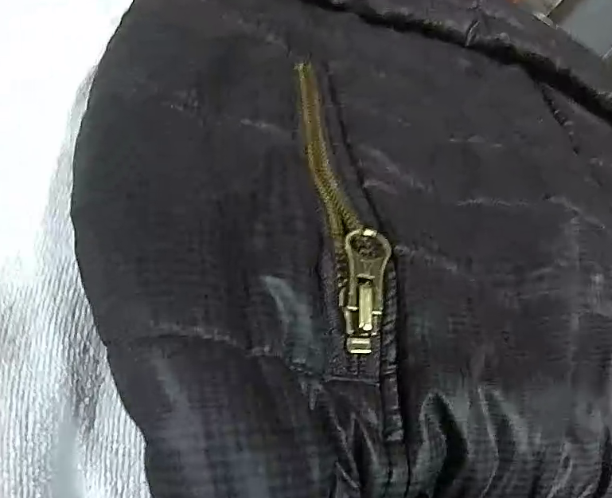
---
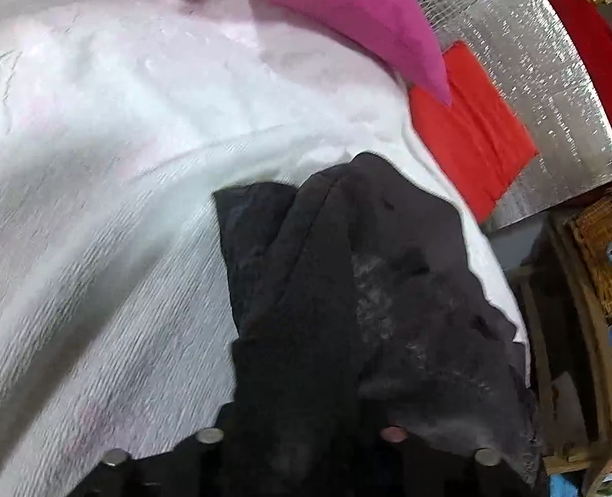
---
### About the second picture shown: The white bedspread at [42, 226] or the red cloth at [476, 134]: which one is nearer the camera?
The white bedspread.

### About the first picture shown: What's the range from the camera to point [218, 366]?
0.095 m.

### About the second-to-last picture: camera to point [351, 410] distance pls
0.107 m.

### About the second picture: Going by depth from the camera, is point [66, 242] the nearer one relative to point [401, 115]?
Yes.

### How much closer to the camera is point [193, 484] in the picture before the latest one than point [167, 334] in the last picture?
0.037 m.

